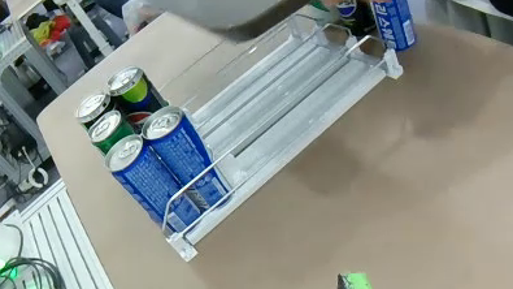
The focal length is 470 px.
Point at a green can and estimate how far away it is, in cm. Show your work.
Position in the image: (112, 126)
Endpoints: (92, 143), (125, 120)
Apparent span = √((125 - 92)² + (143 - 120)²) = 40 px
True span ≈ 4.8 cm
Distance from the camera = focal length · true span / apparent span = 470 · 4.8 / 40 = 56.4 cm
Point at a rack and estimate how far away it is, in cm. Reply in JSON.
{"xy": [279, 94], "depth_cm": 67.8}
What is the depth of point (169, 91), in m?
0.843
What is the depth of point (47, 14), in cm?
390.1
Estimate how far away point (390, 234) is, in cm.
45.4
